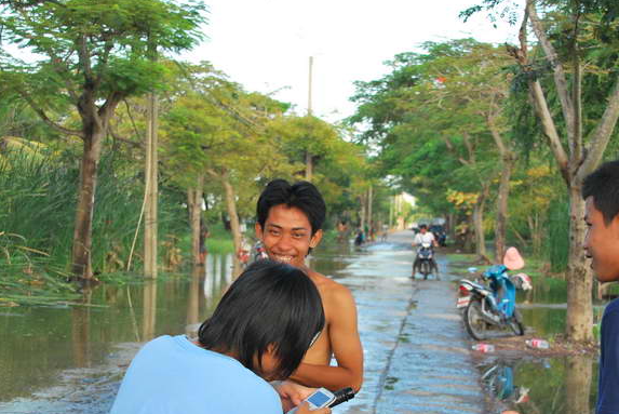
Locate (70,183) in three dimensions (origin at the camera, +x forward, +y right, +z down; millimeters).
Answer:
(16864, -4278, -422)

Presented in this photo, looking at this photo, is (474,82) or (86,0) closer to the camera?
(86,0)

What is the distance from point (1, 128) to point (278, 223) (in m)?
11.3

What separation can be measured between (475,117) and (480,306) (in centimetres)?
1420

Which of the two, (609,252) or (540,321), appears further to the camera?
(540,321)

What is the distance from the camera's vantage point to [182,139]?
21.7 metres

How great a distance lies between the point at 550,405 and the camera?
789 cm

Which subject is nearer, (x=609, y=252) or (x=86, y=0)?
(x=609, y=252)

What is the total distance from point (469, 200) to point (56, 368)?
27.9 meters

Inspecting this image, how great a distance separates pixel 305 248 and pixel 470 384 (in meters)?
5.66

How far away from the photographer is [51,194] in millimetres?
15683

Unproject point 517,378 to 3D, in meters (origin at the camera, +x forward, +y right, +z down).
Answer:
(9.32, 2.10, 1.73)

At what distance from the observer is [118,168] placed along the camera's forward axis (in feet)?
66.8

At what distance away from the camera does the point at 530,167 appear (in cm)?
2863

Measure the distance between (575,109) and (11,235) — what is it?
285 inches

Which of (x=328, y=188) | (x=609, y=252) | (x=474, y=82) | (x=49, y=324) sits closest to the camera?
(x=609, y=252)

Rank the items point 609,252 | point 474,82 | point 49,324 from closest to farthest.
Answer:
point 609,252
point 49,324
point 474,82

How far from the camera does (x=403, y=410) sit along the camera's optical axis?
297 inches

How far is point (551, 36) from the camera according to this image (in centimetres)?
971

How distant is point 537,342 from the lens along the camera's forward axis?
11091 millimetres

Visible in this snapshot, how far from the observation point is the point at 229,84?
88.3 feet

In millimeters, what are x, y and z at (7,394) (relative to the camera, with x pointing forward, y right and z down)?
(7195, -2330, 1441)

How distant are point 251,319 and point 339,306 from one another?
1.04m
